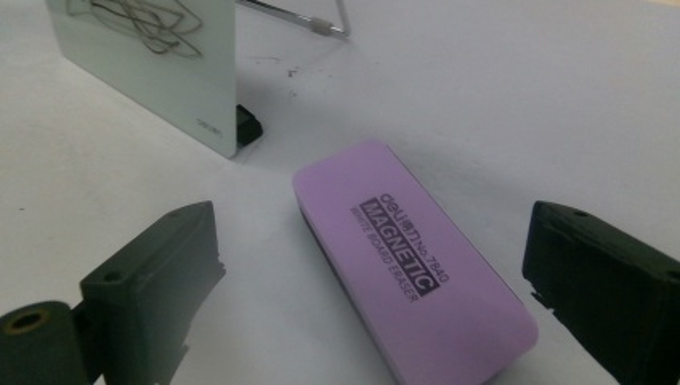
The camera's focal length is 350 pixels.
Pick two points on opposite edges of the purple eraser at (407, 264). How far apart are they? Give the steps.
True span ≈ 5.1 cm
Opposite edges: (354, 303), (457, 229)
Span in the image = sqrt((457 - 354)^2 + (303 - 229)^2) = 127 px
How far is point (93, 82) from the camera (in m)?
0.266
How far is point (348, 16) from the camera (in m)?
0.298
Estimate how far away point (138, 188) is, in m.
0.202
